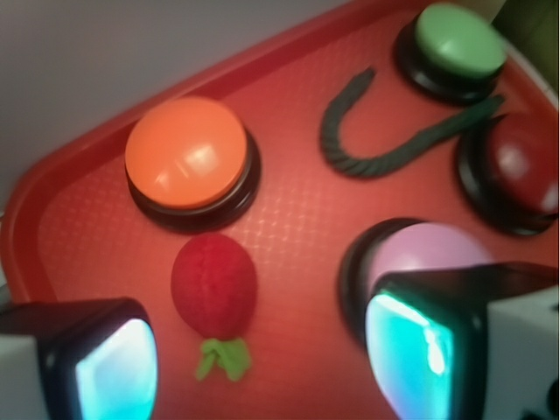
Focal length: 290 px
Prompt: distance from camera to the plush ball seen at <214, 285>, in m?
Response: 0.135 metres

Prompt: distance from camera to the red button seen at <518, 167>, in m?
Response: 0.165 metres

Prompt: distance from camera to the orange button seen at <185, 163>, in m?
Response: 0.156 metres

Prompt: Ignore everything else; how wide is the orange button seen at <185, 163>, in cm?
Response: 6.9 centimetres

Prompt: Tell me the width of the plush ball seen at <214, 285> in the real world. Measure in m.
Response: 0.043 metres

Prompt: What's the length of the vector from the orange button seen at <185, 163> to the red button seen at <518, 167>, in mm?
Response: 199 millimetres

